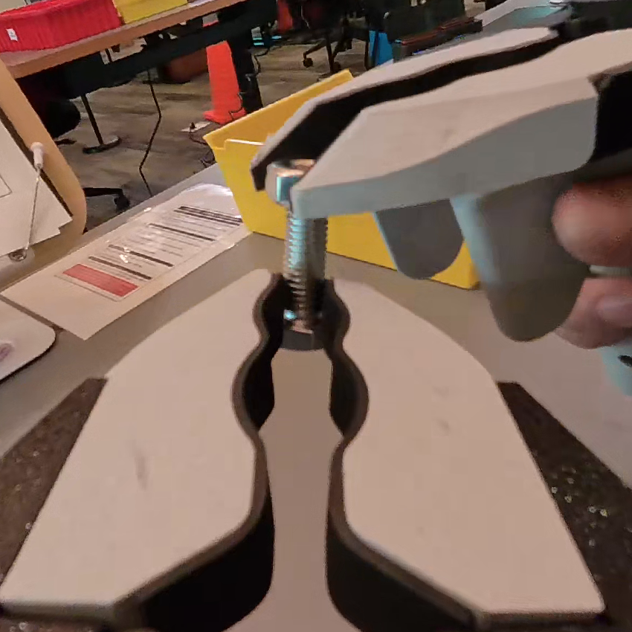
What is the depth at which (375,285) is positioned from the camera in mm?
491

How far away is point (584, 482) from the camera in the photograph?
78mm

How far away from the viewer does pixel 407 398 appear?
9.1cm

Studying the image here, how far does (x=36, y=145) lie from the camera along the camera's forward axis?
1.466 ft

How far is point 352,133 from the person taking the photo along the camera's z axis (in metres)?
0.115

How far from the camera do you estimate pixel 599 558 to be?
0.223 ft

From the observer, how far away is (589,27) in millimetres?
158

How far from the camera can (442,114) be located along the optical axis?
0.110 meters

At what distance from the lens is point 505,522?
7.2 centimetres
